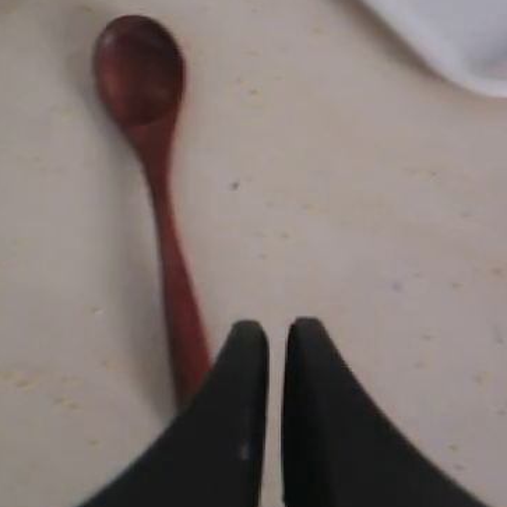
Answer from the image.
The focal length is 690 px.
Query: Approach-axis distance from fingertips to the spoon @ (x=152, y=147), please.
[A] 17.5 centimetres [B] 12.3 centimetres [C] 35.9 centimetres [D] 25.1 centimetres
Result: A
Query: Tell me the sideways distance I'd have to cover to line up with the spoon @ (x=152, y=147).
[A] 5.1 centimetres to the right [B] 5.1 centimetres to the left
Result: B
